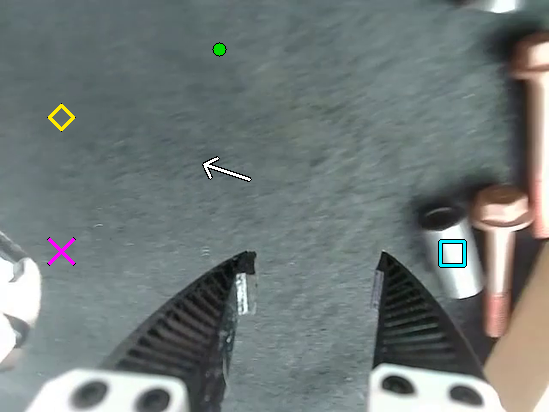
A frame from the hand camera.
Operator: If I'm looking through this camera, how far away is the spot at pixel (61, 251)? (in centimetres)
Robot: 18.6 centimeters
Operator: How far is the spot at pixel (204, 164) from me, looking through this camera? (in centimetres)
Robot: 16.1 centimeters
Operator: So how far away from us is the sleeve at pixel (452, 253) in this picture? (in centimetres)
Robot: 16.6 centimeters
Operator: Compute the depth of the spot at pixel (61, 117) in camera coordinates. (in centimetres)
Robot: 15.4 centimeters
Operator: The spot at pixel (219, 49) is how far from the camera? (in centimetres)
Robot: 13.9 centimeters
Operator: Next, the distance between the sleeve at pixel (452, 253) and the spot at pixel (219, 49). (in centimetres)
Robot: 12.5 centimeters
